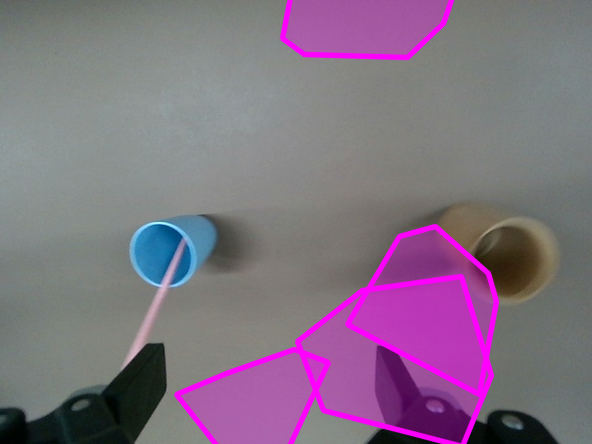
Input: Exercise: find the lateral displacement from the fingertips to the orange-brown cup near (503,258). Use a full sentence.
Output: Centering the tool tip on the orange-brown cup near (503,258) calls for a sideways translation of 0.251 metres right.
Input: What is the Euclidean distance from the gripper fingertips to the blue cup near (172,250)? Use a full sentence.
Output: From the end effector fingertips to the blue cup near (172,250) it is 0.363 metres.
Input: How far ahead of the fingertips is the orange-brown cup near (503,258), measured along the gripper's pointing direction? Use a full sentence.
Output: Depth-wise, along the approach, the orange-brown cup near (503,258) lies in front of the fingers by 0.249 metres.
